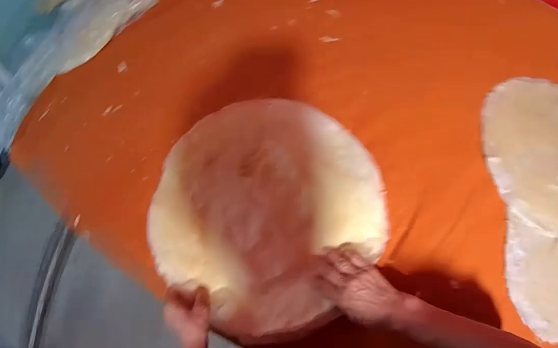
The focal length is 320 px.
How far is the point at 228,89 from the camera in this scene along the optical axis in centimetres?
64.4

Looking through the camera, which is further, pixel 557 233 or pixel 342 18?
pixel 342 18

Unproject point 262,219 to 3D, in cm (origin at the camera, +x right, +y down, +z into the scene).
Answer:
(-2.6, 7.0, 48.0)

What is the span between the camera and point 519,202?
435mm

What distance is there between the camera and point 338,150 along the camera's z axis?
0.477 meters

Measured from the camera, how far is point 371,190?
17.85 inches

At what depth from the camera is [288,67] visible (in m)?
0.659

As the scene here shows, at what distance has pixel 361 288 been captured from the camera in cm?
36.7

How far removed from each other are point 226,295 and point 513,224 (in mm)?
491

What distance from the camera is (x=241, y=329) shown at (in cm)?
40.3

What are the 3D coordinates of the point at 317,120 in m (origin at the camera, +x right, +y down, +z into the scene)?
(0.063, -0.090, 0.516)

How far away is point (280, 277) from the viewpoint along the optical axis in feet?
1.456

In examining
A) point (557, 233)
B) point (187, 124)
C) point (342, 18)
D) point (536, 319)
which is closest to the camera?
point (536, 319)

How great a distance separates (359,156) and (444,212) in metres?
0.174

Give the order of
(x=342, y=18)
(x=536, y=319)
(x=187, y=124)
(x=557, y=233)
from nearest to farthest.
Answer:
(x=536, y=319) < (x=557, y=233) < (x=187, y=124) < (x=342, y=18)

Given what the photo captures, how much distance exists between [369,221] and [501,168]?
0.278 metres

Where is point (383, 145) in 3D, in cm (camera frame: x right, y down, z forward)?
(18.4, -5.3, 53.7)

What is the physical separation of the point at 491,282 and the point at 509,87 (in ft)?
1.398

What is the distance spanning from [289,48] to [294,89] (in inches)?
4.80

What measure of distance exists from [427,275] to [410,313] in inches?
4.61

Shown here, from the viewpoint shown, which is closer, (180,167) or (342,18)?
(180,167)

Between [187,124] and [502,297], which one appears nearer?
[502,297]

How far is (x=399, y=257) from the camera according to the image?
0.446 m
